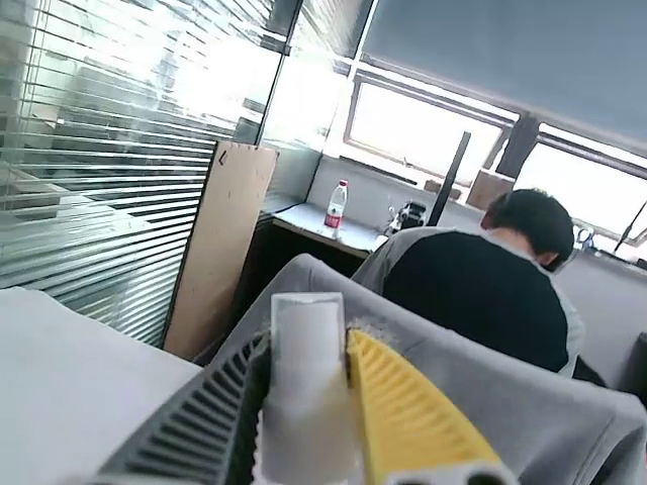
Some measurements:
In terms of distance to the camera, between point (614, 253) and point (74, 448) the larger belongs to point (614, 253).
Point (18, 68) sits 1.9ft from the camera.
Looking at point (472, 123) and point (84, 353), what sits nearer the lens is point (84, 353).
